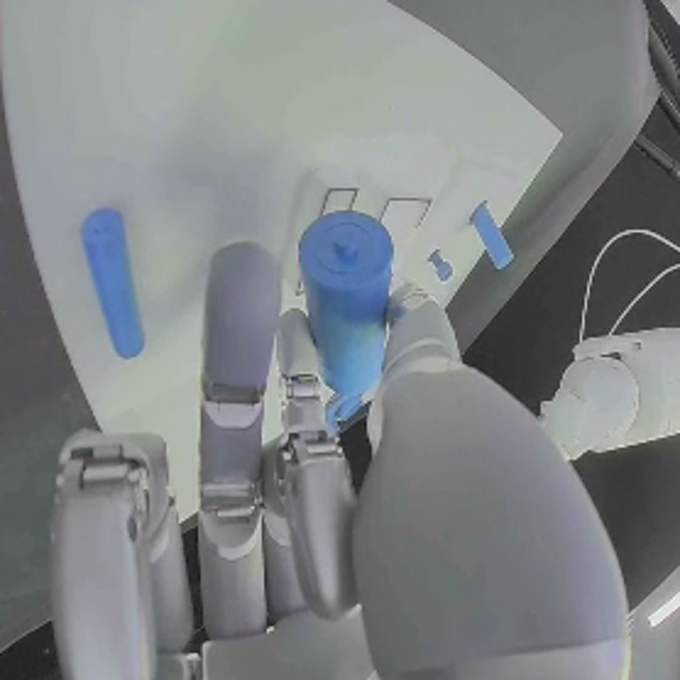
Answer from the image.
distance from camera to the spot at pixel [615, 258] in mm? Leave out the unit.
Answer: 535
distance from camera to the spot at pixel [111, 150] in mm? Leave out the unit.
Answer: 84
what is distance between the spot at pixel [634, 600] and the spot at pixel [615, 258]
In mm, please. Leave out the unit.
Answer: 945
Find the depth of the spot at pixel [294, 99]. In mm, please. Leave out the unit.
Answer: 112
